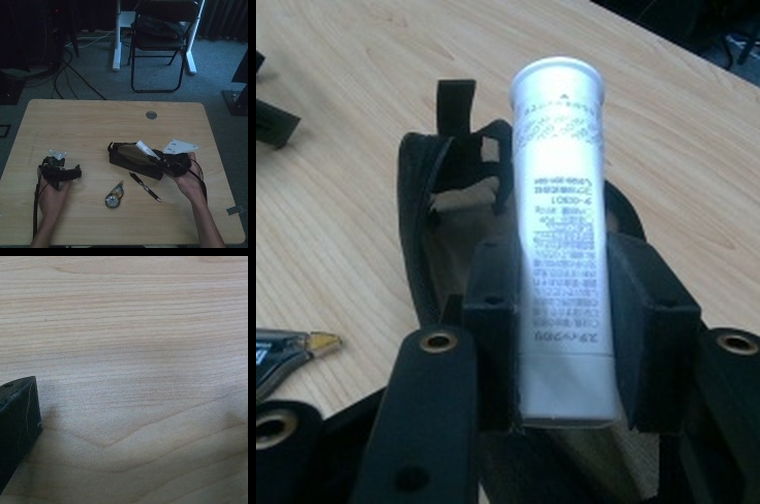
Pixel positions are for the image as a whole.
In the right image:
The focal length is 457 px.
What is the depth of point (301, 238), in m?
0.259
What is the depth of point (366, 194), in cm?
28.4
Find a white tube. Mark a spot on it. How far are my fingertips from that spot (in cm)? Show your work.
Where the fingertips would meet: at (551, 286), depth ≈ 11.2 cm
White tube: at (559, 252), depth ≈ 10.3 cm
Forward = object depth − fingertip depth = 10.3 − 11.2 = -0.9 cm
Right of the fingertips ≈ 0.1 cm
Down from the fingertips ≈ -0.8 cm
Straight-line distance = √(forward² + right² + down²) = √((-0.9)² + 0.1² + (-0.8)²) = 1.2 cm
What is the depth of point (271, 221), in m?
0.264
